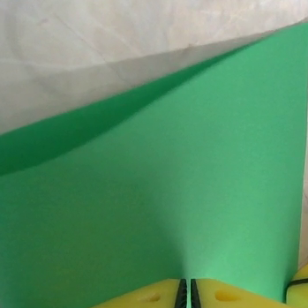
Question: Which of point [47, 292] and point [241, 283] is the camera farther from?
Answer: point [241, 283]

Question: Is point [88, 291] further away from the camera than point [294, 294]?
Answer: no

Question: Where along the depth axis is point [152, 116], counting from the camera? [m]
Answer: about 0.066 m

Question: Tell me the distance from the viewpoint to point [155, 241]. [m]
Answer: about 0.077 m

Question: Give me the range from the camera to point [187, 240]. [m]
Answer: about 0.084 m

